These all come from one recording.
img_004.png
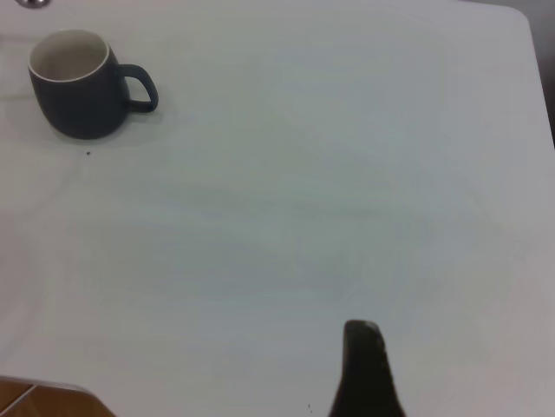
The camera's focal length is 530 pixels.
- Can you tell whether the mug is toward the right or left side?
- Left
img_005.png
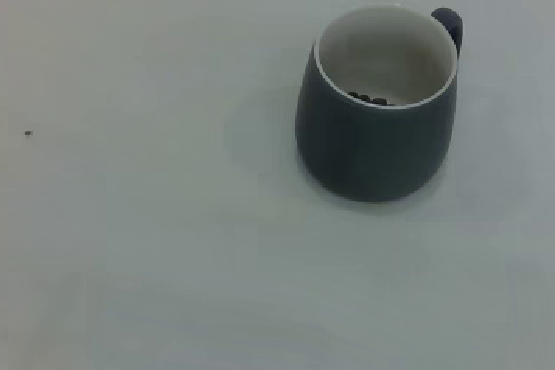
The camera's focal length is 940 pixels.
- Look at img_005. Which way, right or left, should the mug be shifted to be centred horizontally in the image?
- Left
